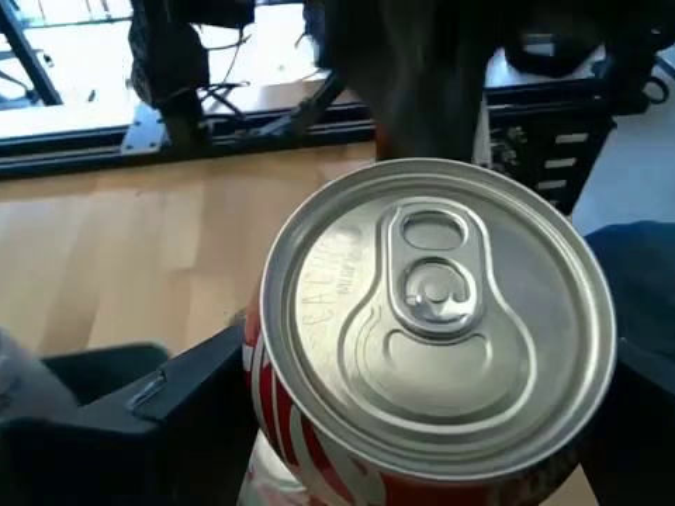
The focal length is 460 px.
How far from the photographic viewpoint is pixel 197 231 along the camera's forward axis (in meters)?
0.525

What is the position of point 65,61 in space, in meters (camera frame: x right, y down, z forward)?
(-1.424, -1.005, 2.415)

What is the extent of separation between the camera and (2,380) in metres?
0.251

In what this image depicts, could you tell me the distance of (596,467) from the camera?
3.19 inches

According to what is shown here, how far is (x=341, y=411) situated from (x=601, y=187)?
2.075 metres

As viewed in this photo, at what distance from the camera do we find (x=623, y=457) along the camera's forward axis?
74 millimetres

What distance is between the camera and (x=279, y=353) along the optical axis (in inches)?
2.70

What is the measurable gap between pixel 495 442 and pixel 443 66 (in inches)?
4.63

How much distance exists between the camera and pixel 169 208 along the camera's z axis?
21.78 inches

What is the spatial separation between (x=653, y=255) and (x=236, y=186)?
0.580 metres

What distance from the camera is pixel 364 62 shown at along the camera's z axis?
0.169 m

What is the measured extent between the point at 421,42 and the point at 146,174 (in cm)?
53.0

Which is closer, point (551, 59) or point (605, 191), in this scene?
point (551, 59)

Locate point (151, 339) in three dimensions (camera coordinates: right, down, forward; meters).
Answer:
(-0.176, 0.082, 0.433)

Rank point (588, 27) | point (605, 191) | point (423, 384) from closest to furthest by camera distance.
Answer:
point (423, 384) → point (588, 27) → point (605, 191)

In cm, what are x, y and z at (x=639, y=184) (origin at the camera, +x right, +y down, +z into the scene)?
(123.6, -28.0, 181.7)

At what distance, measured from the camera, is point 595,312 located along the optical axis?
70mm

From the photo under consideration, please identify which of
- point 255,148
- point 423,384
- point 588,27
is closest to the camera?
point 423,384

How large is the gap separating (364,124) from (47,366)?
46.2 centimetres

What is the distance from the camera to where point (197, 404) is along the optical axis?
6.9 cm

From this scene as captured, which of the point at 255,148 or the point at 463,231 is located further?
the point at 255,148

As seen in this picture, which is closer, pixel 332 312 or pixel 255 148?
pixel 332 312

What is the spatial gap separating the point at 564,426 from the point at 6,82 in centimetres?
297.7
